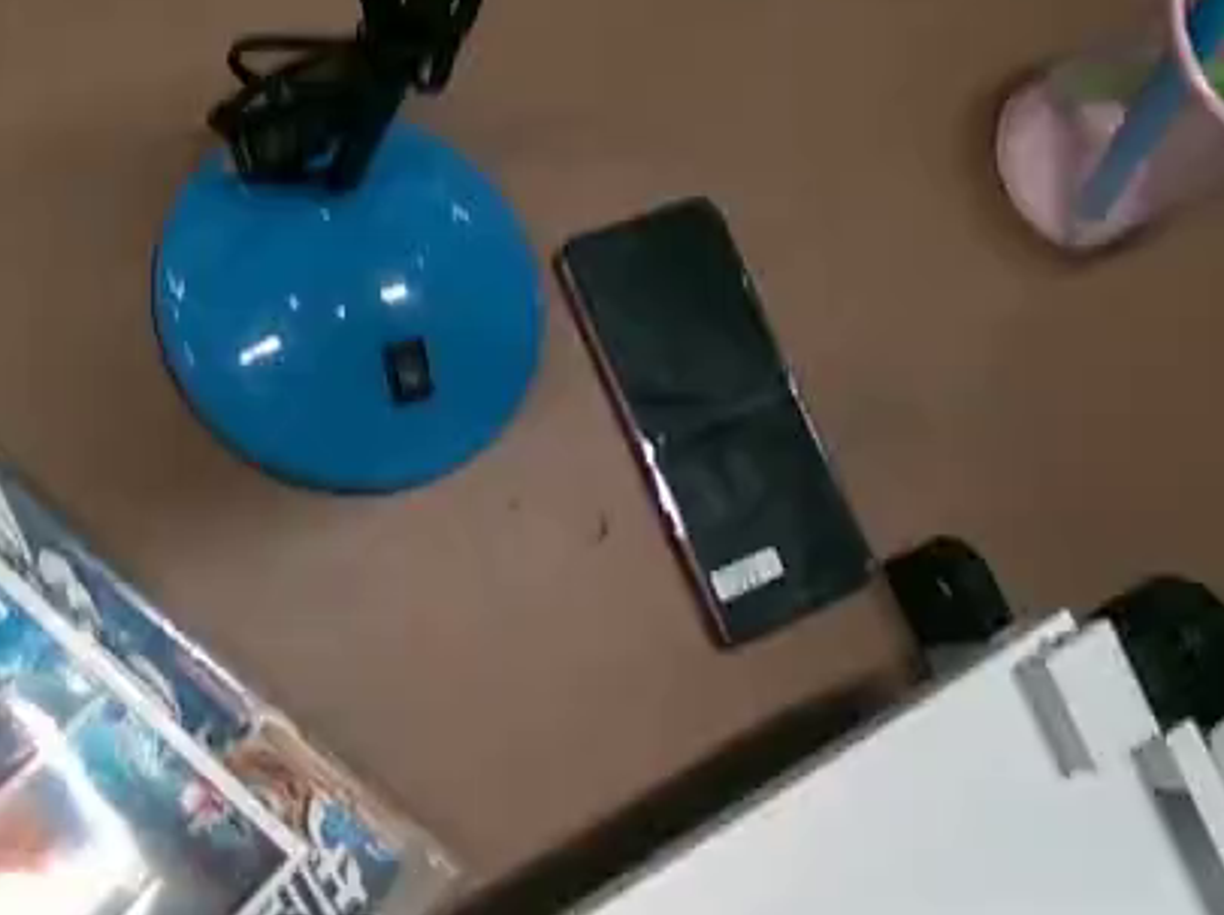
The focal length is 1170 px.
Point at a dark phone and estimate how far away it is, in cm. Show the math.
Location: (760, 517)
Edges: (629, 221), (801, 614)
Size in the image = sqrt((801 - 629)**2 + (614 - 221)**2) = 429 px
True size ~ 16.6 cm
Depth = focal length * true size / size in the image = 1170 * 16.6 / 429 = 45.3 cm
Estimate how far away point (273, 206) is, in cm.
40.1
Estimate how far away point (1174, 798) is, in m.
0.35
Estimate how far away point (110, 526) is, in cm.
38.8
